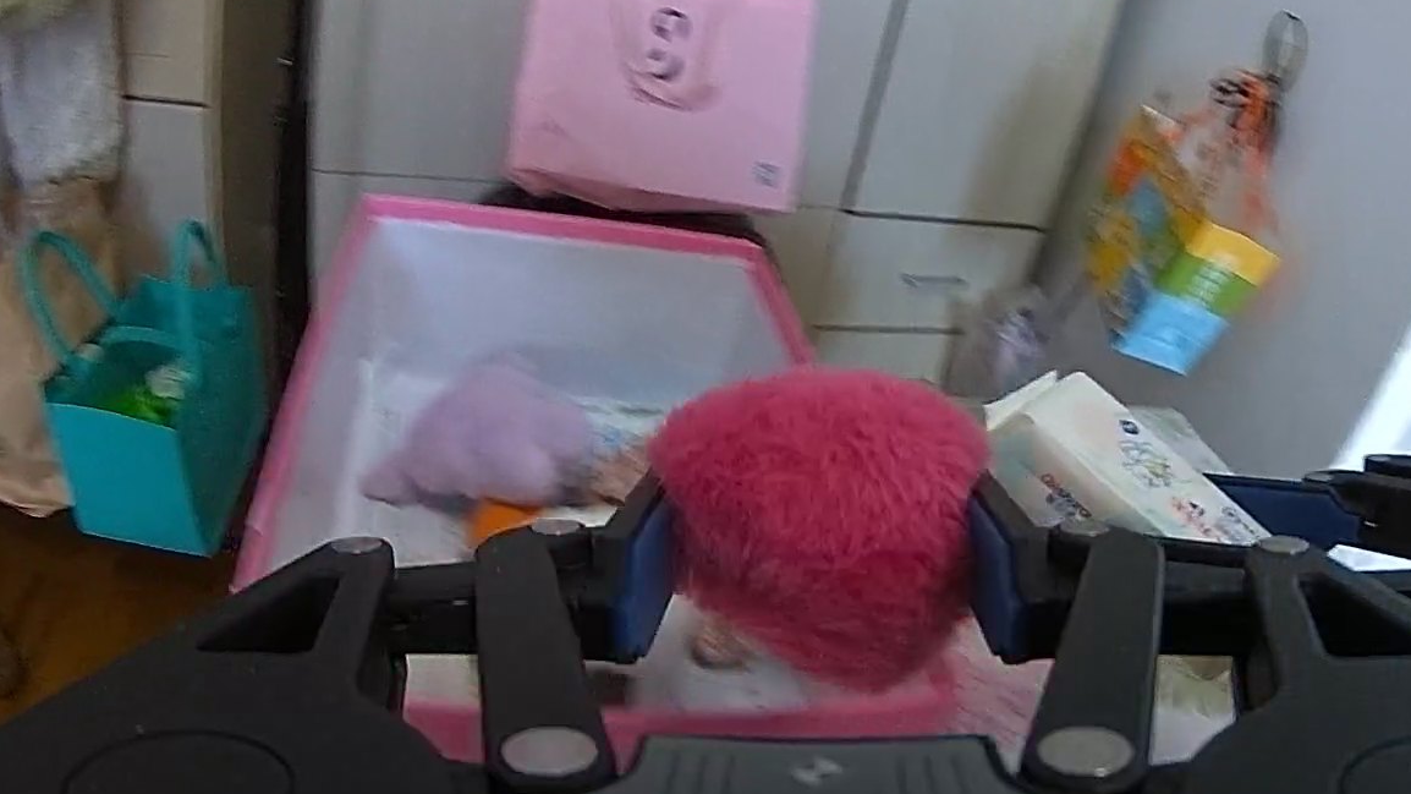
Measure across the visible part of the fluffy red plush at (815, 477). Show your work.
Real span ≈ 4.7 cm
Edge pixels: (788, 663), (831, 369)
Span in pixels = √((831 - 788)² + (663 - 369)²) = 297 px
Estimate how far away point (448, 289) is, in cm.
44.0
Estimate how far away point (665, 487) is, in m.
0.137
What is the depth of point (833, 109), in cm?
117.5
